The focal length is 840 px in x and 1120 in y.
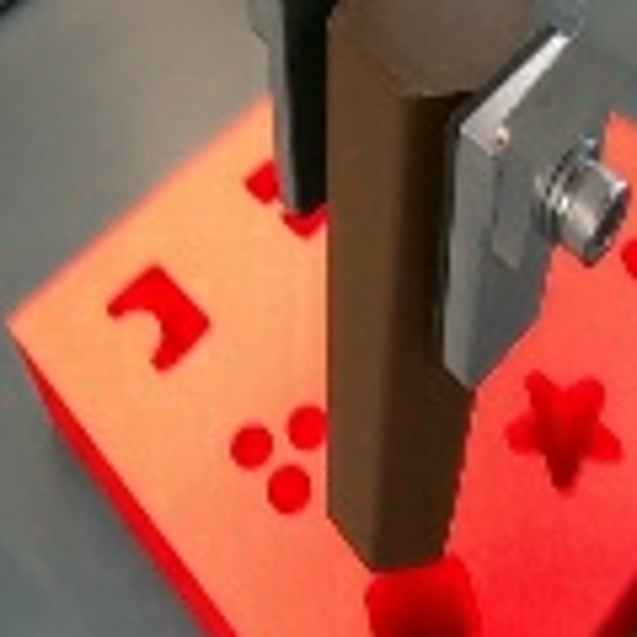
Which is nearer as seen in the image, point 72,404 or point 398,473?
point 398,473

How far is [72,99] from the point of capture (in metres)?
0.504

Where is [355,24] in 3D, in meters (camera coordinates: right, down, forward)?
(0.006, -0.034, 0.132)

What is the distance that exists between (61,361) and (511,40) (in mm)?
239

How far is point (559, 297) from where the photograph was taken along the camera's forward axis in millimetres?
308

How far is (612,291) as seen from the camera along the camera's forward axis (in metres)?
0.307

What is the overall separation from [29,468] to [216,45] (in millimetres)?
233

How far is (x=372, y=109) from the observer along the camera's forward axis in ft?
0.428

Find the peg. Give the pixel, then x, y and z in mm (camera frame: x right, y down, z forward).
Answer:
(398, 259), at (14, -7, 140)

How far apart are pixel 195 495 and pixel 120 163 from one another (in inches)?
8.69

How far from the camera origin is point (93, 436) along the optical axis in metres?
0.306

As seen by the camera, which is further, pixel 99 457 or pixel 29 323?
pixel 29 323

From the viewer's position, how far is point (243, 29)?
1.697 feet

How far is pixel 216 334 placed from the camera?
1.059ft

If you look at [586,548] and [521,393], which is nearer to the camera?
[586,548]

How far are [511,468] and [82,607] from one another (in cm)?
17.1

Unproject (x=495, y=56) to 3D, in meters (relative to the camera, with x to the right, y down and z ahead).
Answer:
(0.027, -0.030, 0.128)

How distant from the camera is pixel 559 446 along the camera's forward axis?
27.9 centimetres
